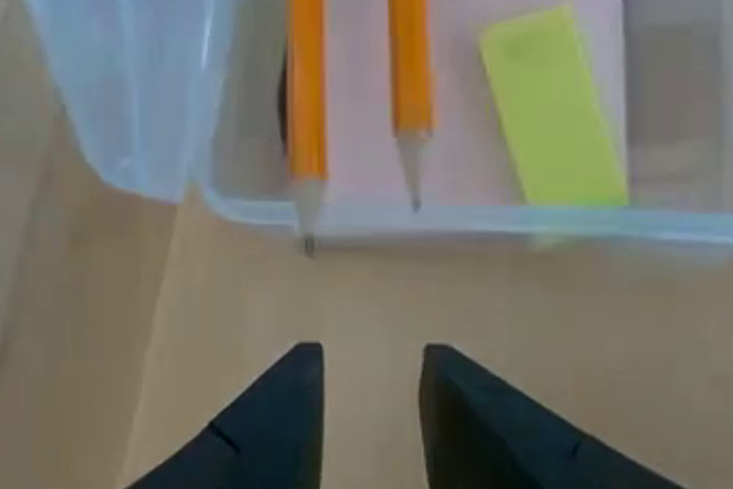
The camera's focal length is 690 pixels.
What does the yellow block measure across? Use centimetres.
Around 2.4cm.

What is the maximum extent of the yellow block? Use centimetres.
Around 4.6cm.

